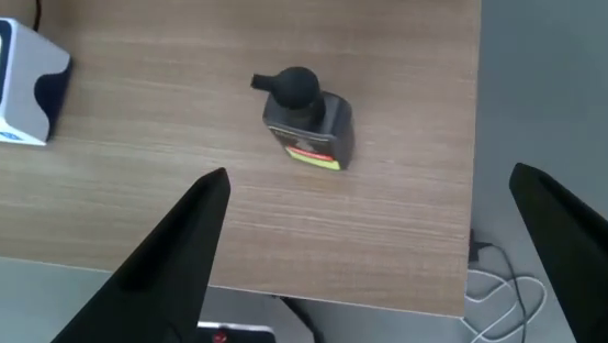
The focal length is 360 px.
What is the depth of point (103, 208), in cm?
36.1
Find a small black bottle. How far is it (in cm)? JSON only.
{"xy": [306, 117], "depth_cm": 25.7}
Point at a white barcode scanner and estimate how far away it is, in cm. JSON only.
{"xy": [17, 85], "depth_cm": 35.0}
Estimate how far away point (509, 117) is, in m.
1.06
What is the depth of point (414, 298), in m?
0.33
